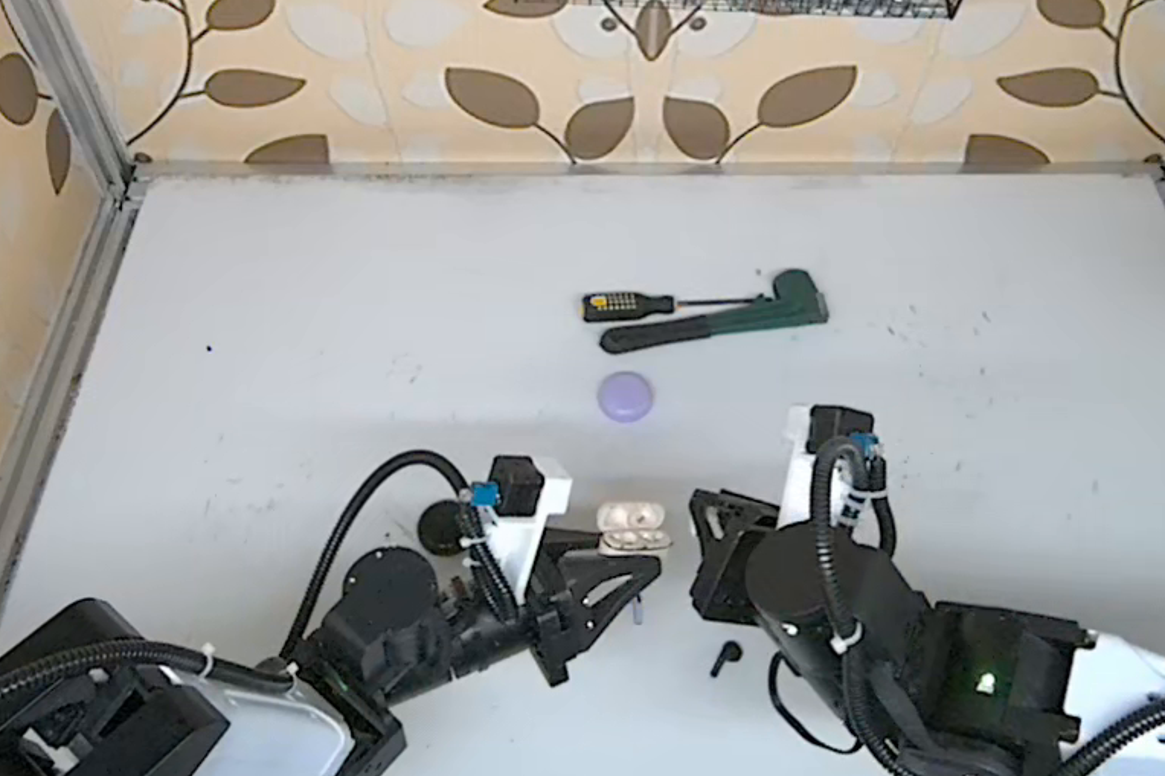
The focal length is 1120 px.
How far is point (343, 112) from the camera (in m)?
1.209
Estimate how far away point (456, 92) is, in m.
1.187
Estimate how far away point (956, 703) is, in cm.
54.8
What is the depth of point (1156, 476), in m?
0.994
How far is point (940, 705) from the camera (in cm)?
55.7
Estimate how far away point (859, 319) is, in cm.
109.9
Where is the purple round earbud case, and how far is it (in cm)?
(625, 395), 104.0 cm
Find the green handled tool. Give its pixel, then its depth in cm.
(645, 320), 109.1 cm
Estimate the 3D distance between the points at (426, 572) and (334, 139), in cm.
68.1
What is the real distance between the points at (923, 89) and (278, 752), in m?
0.909
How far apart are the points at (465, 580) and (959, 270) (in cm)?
64.1
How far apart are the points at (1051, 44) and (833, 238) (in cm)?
28.8
